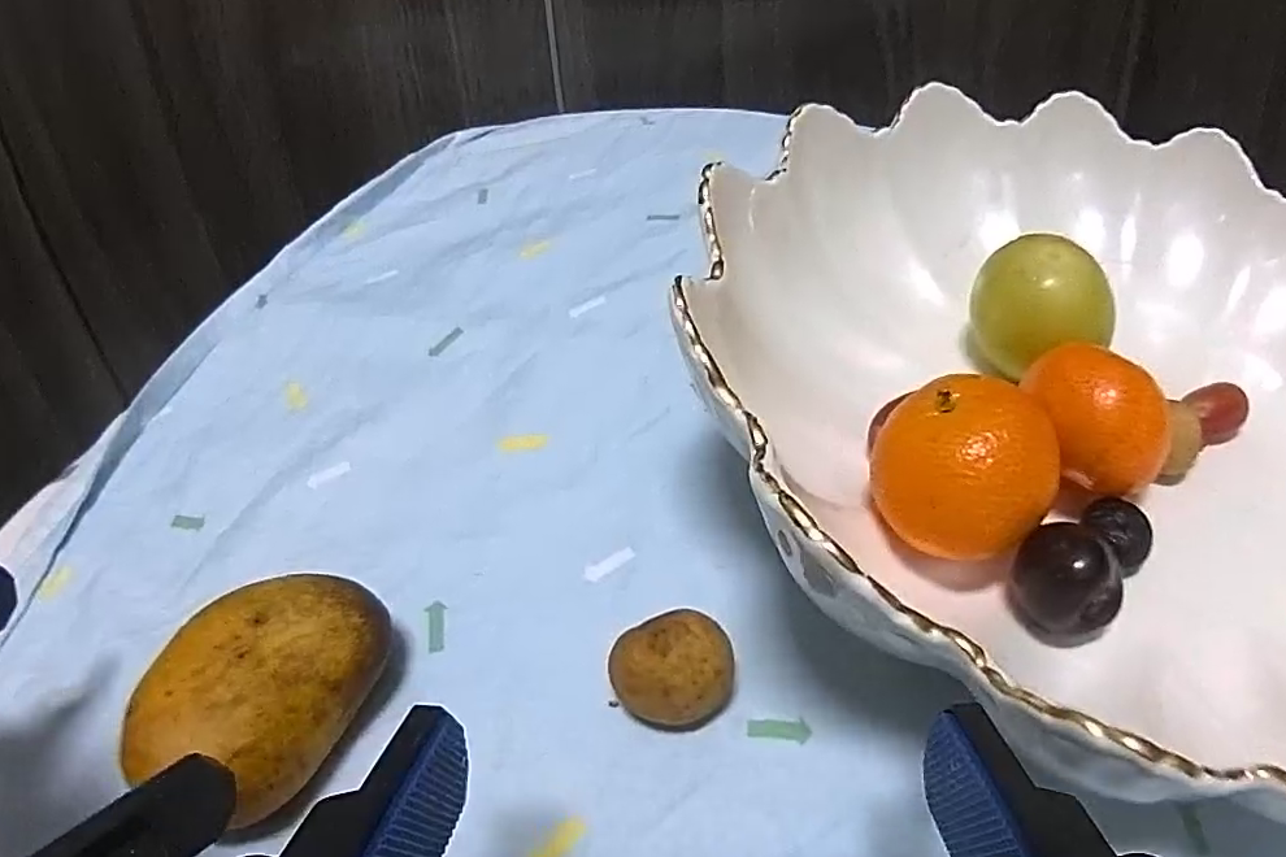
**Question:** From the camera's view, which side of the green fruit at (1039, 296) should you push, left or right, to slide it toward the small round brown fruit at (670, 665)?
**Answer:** right

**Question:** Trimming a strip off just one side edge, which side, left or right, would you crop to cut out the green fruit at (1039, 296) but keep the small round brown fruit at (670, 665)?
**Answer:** right

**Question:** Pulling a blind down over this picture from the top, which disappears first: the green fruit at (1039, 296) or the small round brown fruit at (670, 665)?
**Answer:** the green fruit

